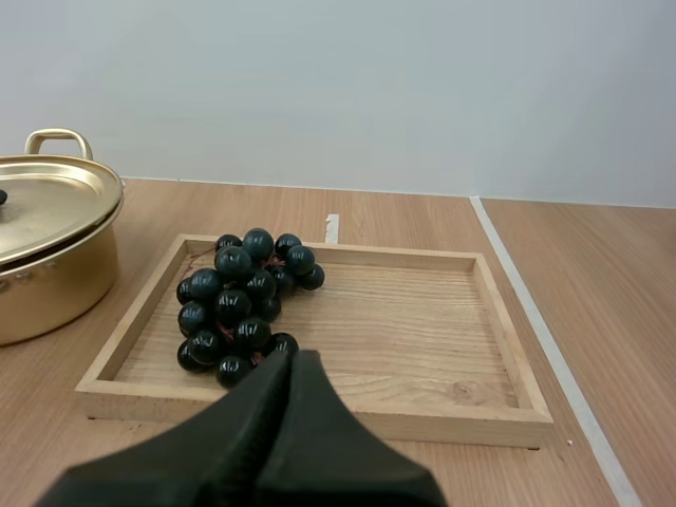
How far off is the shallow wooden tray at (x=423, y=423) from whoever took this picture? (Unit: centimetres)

approximately 22.3 centimetres

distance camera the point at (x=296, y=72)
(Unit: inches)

approximately 16.2 inches

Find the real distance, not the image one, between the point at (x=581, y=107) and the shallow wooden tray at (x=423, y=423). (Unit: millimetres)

approximately 378 millimetres

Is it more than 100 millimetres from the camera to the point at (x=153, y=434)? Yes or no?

yes

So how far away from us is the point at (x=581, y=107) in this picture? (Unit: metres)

approximately 0.421 metres

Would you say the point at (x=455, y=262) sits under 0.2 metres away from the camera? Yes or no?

no

